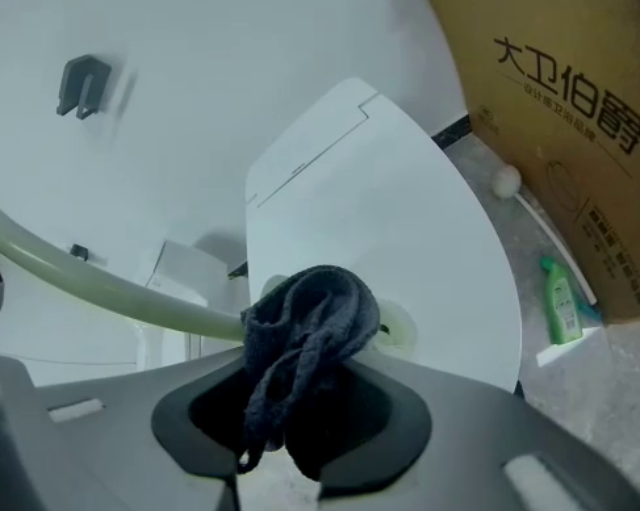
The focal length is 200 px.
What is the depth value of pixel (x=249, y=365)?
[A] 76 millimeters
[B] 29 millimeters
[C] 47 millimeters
[A] 76 millimeters

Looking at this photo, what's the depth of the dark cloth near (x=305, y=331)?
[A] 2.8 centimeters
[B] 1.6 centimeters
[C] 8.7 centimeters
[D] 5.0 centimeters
[C] 8.7 centimeters

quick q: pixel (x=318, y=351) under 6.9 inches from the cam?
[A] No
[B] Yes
[B] Yes

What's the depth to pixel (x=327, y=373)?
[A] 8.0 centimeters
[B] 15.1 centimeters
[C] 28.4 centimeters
[A] 8.0 centimeters

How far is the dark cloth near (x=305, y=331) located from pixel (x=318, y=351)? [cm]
1.2 centimeters

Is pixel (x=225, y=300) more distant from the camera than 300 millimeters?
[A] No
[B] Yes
[B] Yes

